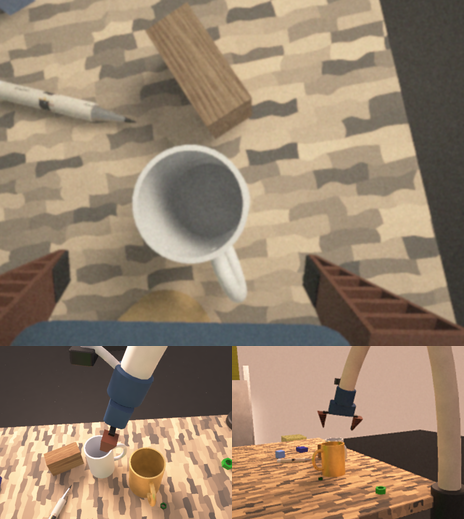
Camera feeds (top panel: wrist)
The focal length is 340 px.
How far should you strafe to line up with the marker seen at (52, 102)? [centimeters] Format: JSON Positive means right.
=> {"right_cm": -12.2}
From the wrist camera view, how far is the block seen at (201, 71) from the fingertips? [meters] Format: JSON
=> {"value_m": 0.143}
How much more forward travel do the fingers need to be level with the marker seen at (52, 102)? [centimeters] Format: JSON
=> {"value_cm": 17.3}
